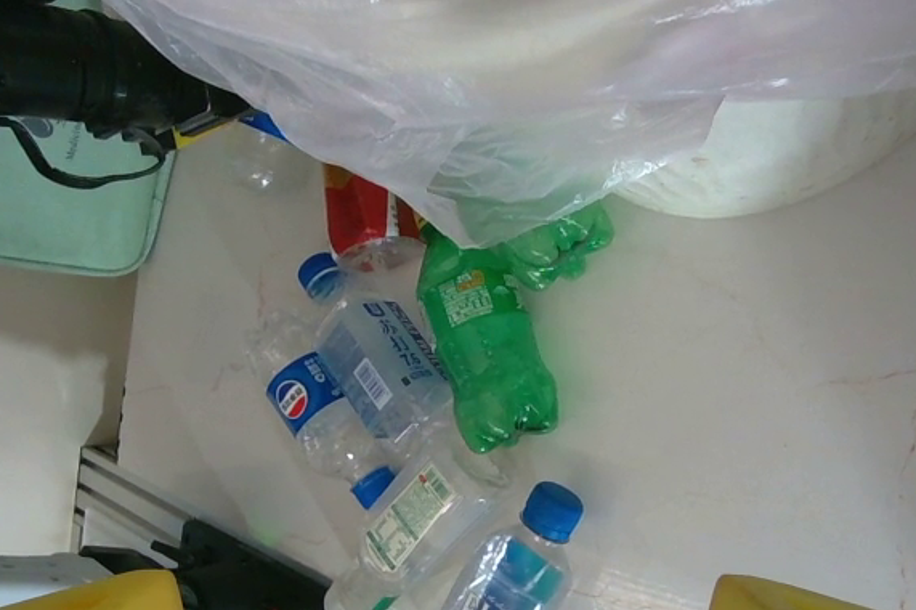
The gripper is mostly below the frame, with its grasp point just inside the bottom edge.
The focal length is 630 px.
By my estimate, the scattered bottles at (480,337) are 0.353 meters from the camera.
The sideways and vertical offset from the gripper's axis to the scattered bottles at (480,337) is 0.021 meters right and 0.066 meters down.
